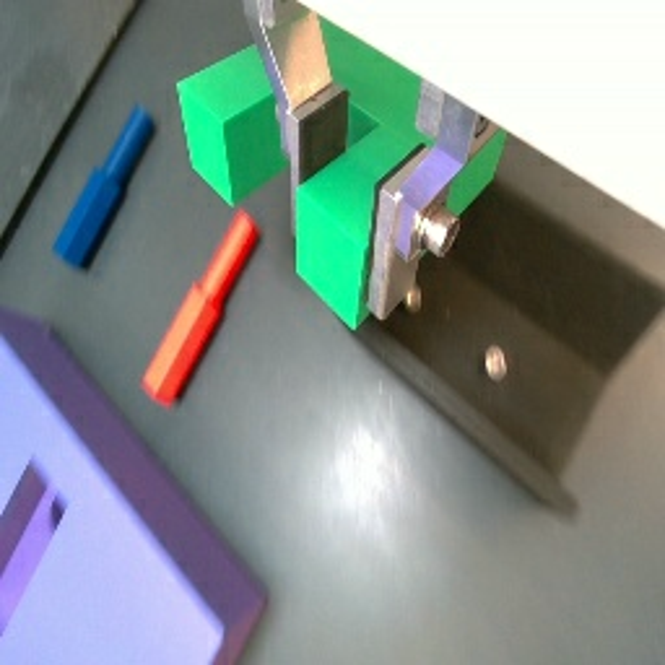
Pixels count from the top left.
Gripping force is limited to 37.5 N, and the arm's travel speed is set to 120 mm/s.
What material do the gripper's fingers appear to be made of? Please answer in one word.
Metal
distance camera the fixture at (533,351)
The depth is 20.9 cm.
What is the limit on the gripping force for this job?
37.5 N
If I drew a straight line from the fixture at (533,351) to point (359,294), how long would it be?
Close to 11.9 cm.
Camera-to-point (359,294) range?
Its depth is about 14.0 cm.
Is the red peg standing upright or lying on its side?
The red peg is lying on its side.
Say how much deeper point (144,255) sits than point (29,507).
Roughly 5.6 cm.
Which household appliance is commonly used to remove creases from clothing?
An iron
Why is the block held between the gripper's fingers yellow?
It is green, not yellow.
